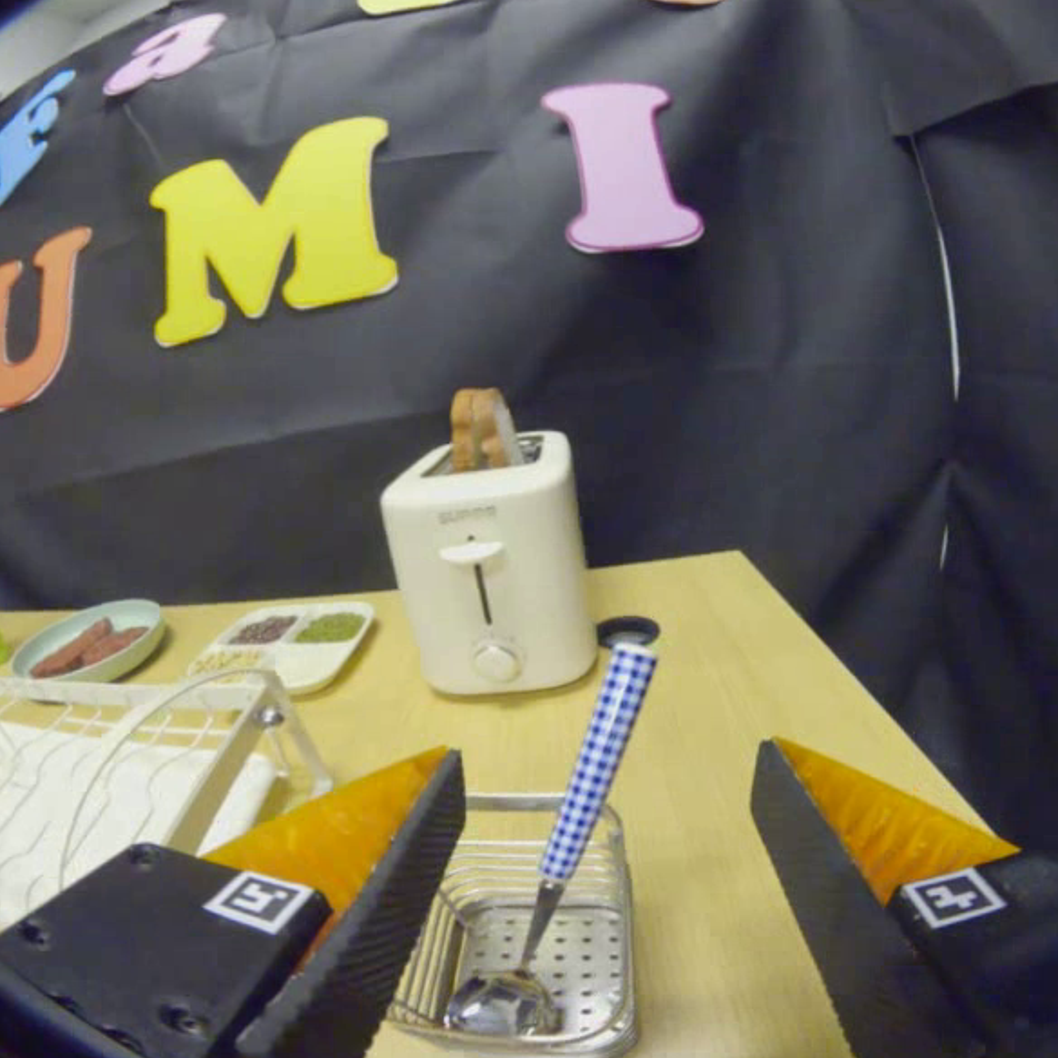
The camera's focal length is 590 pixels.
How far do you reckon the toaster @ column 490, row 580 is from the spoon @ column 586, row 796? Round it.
They're about 23 cm apart.

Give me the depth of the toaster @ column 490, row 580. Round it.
That's 35 cm.

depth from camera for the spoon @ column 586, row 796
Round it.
I'd estimate 14 cm.

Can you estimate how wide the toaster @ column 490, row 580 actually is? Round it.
Looks like 12 cm.

